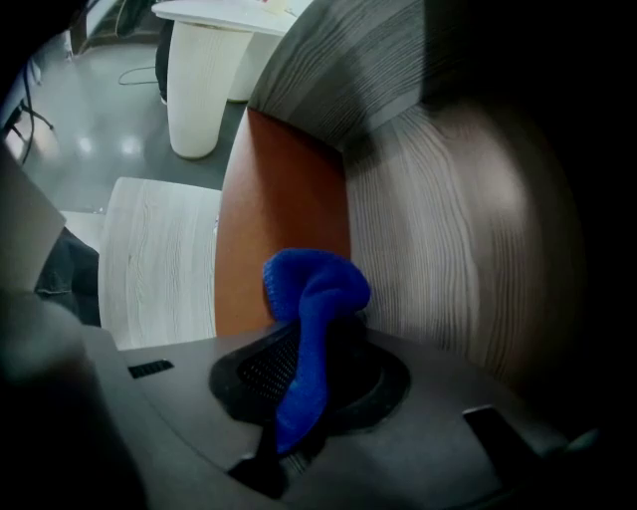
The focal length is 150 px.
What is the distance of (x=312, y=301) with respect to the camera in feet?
0.329

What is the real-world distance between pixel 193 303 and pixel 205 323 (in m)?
0.064

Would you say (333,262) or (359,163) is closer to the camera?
(333,262)

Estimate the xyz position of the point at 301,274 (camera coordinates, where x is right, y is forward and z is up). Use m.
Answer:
(-0.012, 0.111, -0.018)

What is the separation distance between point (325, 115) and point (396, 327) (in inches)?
8.74

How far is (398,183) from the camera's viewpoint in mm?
125

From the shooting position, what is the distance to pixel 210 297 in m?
0.343

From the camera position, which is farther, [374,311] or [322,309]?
[374,311]

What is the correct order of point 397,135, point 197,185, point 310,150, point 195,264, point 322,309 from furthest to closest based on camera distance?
point 197,185
point 195,264
point 310,150
point 397,135
point 322,309

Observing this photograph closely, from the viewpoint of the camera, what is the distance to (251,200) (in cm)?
10.9

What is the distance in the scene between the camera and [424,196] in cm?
10.6

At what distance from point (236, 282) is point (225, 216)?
0.047 metres

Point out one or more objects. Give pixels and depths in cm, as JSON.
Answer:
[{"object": "blue cloth", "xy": [313, 289], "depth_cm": 10.6}]

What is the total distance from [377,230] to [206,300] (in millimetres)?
432

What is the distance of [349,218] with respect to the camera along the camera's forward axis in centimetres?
17.3

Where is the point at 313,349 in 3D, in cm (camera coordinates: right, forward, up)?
(-0.3, 8.8, -6.5)

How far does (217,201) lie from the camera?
14.35 inches

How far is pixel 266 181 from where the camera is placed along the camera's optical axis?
11.9cm
